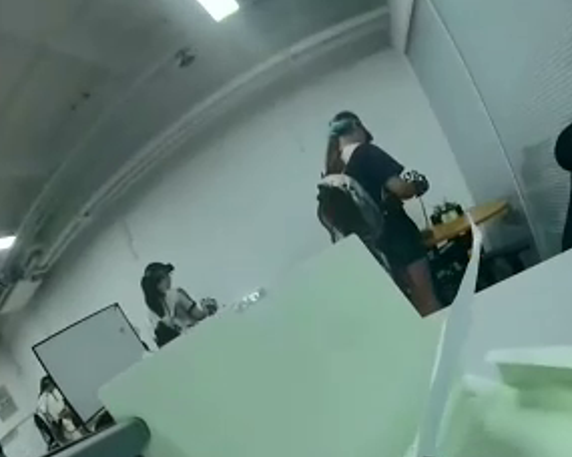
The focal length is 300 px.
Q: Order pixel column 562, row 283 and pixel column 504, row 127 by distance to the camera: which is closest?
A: The nearer to the camera, of pixel column 562, row 283 and pixel column 504, row 127, is pixel column 562, row 283.
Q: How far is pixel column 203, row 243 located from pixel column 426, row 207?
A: The segment joining pixel column 203, row 243 and pixel column 426, row 207 has a length of 249 centimeters.
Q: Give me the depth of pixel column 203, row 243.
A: The estimated depth of pixel column 203, row 243 from the camera is 374 centimeters.
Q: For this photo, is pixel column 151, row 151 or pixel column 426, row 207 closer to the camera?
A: The nearer to the camera, of pixel column 151, row 151 and pixel column 426, row 207, is pixel column 426, row 207.
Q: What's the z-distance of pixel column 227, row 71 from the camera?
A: From where the picture was taken, pixel column 227, row 71 is about 335 centimeters away.
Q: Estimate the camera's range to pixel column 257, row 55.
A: The scene depth at pixel column 257, row 55 is 324 centimeters.
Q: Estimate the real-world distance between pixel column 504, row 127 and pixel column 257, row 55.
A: The segment joining pixel column 504, row 127 and pixel column 257, row 55 has a length of 260 centimeters.
